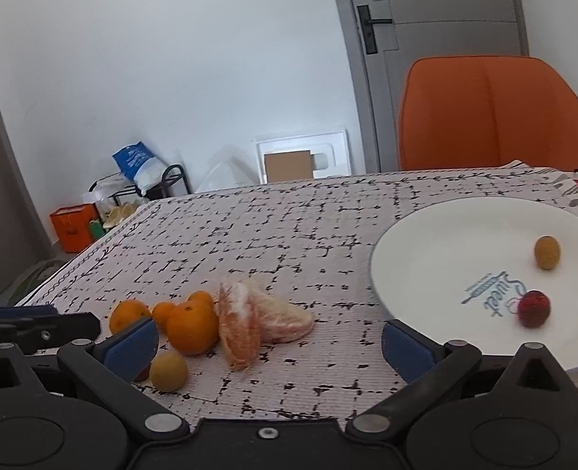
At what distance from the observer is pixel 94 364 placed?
7.2cm

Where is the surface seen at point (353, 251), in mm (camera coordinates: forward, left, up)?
(326, -60, -15)

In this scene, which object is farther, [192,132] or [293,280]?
[192,132]

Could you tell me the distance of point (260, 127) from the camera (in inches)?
69.38

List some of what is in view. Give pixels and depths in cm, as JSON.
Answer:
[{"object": "red fruit", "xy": [534, 308], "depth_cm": 18.9}, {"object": "small yellow fruit", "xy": [548, 251], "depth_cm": 22.8}, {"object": "white plate", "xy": [448, 255], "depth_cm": 27.8}]

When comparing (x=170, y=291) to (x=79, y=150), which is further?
(x=79, y=150)

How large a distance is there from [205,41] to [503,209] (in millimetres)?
1741

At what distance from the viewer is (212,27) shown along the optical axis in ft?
5.076

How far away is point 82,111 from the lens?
6.340 ft

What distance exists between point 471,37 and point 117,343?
174.5 centimetres

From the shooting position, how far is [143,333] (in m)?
0.113

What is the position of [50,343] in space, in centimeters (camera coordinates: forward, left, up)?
(15.8, 13.2, -6.0)

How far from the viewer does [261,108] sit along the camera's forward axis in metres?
1.711

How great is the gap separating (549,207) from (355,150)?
1.501 m

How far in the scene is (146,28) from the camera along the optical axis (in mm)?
1600

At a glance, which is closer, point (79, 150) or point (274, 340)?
point (274, 340)

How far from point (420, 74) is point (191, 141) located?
59.26 inches

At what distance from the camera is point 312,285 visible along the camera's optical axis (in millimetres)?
298
